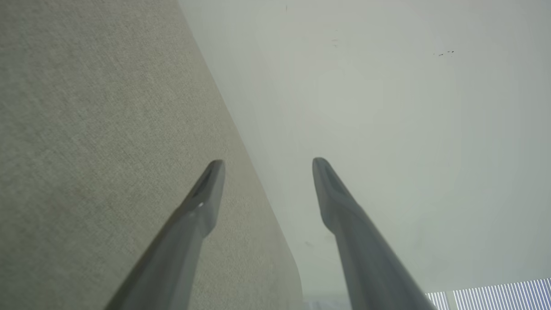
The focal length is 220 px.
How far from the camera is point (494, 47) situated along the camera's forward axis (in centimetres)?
51.0

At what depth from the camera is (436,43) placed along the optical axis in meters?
0.513

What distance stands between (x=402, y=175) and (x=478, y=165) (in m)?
0.239

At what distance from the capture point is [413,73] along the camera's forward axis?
554mm

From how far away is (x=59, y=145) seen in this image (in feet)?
0.450

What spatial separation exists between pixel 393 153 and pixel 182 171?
2.128 ft

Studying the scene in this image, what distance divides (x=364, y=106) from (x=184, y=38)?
1.571 feet

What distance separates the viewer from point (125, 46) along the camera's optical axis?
0.668 ft

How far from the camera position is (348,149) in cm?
68.7

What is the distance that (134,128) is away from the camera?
7.63 inches

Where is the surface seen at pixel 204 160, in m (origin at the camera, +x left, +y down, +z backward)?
(0.092, 0.007, -0.290)

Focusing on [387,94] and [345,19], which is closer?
[345,19]

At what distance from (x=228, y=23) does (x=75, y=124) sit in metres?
0.468

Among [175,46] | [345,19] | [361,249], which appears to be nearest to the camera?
[361,249]

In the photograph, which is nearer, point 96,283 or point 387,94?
point 96,283

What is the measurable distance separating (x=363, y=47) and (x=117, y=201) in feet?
1.888

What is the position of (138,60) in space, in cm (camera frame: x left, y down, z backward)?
(13.6, -9.4, -21.5)

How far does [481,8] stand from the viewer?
46.7 centimetres

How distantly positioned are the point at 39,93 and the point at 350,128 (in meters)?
0.634

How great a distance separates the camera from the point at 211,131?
1.078 feet

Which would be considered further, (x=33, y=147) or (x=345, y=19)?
(x=345, y=19)

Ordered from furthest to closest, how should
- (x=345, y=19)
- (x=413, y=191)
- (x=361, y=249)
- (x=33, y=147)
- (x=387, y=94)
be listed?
1. (x=413, y=191)
2. (x=387, y=94)
3. (x=345, y=19)
4. (x=33, y=147)
5. (x=361, y=249)

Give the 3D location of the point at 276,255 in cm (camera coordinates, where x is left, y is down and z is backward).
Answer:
(-0.2, 21.9, -48.5)
